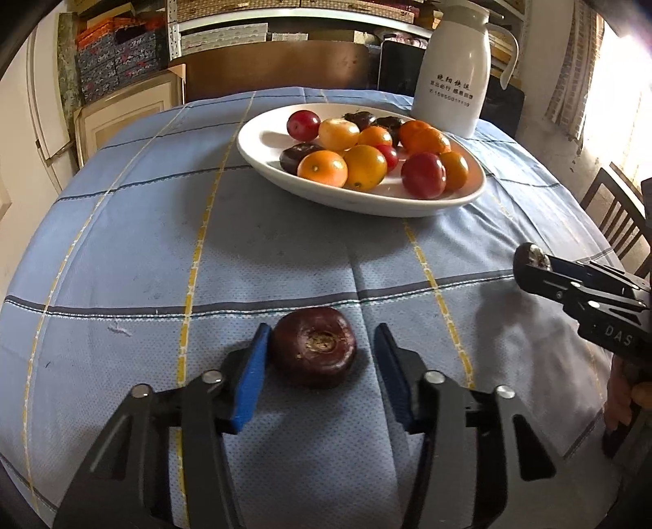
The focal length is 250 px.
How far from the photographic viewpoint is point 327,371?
102 mm

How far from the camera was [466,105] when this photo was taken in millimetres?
326

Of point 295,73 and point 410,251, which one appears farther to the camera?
point 295,73

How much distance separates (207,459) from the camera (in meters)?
0.043

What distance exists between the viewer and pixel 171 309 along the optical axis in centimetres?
13.2

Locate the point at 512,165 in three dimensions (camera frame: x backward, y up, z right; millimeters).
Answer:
(-335, 189, 349)

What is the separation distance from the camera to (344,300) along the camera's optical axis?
5.75 inches

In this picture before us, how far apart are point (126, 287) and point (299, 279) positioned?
0.414ft

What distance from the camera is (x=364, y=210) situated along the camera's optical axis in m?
0.165

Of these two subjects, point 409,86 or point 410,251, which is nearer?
point 410,251

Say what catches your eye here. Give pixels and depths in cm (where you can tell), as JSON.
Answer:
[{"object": "white bowl", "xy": [282, 175], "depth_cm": 15.7}, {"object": "blue checked tablecloth", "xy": [162, 243], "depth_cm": 16.5}, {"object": "dark water chestnut", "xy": [314, 351]}]

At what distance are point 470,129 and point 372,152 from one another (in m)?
0.356

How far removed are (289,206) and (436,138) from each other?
0.164 m

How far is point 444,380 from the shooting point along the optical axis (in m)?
0.073

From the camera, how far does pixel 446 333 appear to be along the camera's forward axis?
0.134m

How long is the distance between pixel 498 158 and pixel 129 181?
57.4cm

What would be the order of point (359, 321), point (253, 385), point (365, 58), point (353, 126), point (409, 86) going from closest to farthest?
point (253, 385) → point (359, 321) → point (353, 126) → point (365, 58) → point (409, 86)

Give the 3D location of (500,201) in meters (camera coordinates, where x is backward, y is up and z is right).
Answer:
(-0.242, 0.081, 0.216)
